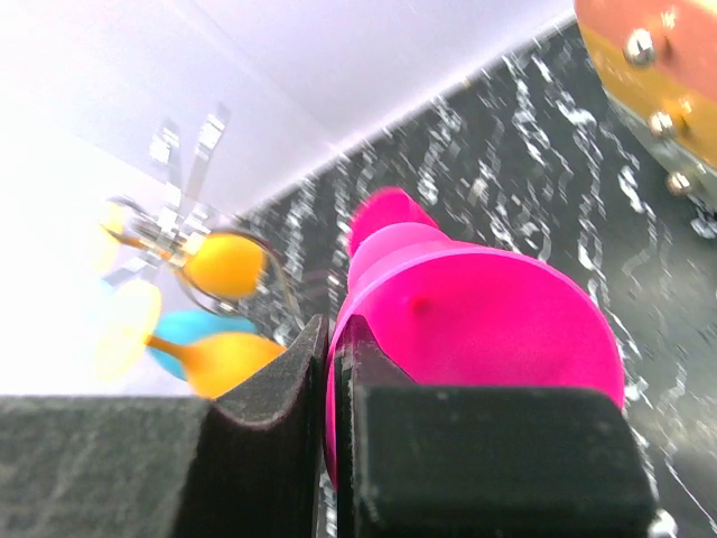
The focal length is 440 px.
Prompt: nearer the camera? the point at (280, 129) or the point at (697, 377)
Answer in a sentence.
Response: Of the point at (280, 129) and the point at (697, 377), nearest the camera position is the point at (697, 377).

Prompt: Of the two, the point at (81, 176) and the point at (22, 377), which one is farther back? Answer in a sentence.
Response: Of the point at (81, 176) and the point at (22, 377), the more remote from the camera is the point at (81, 176).

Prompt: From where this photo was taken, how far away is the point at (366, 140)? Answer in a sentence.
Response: Relative to the camera, the point at (366, 140) sits at a depth of 0.828 m.

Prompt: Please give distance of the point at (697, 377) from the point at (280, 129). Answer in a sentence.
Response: The point at (697, 377) and the point at (280, 129) sit about 0.740 m from each other.

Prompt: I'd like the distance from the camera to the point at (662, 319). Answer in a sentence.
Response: The point at (662, 319) appears at a camera distance of 0.381 m.

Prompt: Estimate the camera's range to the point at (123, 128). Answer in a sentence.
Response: The point at (123, 128) lies at roughly 0.859 m from the camera.

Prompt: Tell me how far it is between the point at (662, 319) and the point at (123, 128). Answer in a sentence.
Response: The point at (662, 319) and the point at (123, 128) are 0.930 m apart.

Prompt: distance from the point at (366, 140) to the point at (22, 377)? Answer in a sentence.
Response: Taking depth into account, the point at (366, 140) and the point at (22, 377) are 0.709 m apart.

